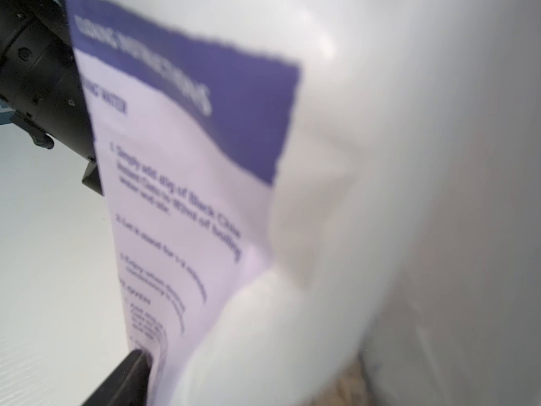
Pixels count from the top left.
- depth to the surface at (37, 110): 12.7 centimeters.
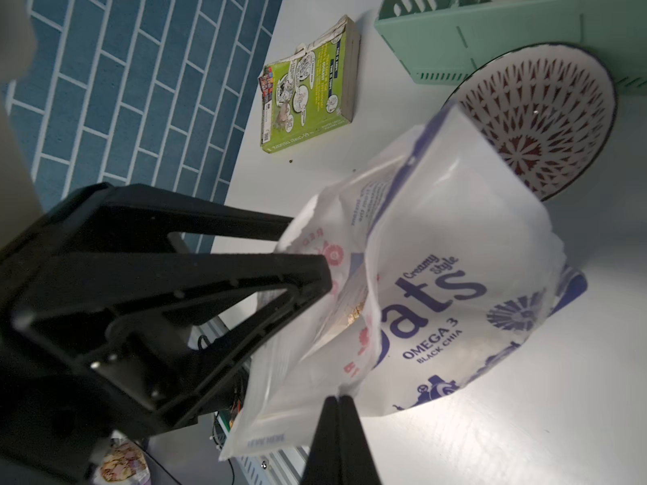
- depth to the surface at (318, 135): 43.5 centimeters.
